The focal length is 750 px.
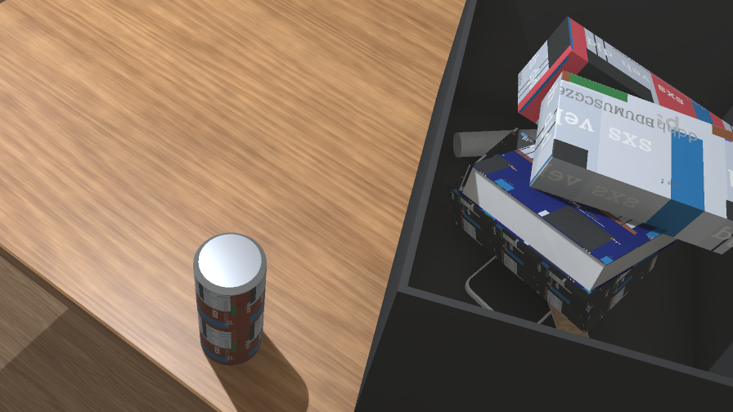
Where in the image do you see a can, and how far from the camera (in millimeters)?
[230,297], 534 millimeters

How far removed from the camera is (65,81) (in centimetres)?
79.4

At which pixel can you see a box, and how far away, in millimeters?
(636, 161), 565 millimeters

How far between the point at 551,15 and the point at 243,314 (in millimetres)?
424

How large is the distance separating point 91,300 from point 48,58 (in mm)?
305

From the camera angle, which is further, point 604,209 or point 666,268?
point 666,268

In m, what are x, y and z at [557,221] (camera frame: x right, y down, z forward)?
(0.140, 0.012, 0.549)

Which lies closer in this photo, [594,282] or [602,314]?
[594,282]

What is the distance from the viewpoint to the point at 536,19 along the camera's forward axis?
74.7 cm

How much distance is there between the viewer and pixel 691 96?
2.545ft

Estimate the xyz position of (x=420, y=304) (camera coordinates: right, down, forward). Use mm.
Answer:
(33, 60, 455)

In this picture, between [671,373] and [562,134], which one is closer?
[671,373]

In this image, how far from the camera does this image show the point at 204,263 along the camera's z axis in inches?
21.21

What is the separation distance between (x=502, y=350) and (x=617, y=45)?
1.334ft

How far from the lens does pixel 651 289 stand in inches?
29.13

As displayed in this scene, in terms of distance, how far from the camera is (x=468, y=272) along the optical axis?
72.2cm

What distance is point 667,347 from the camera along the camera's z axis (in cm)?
70.4

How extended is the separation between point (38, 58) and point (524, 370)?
2.025 feet

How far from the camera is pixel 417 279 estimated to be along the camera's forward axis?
709 millimetres
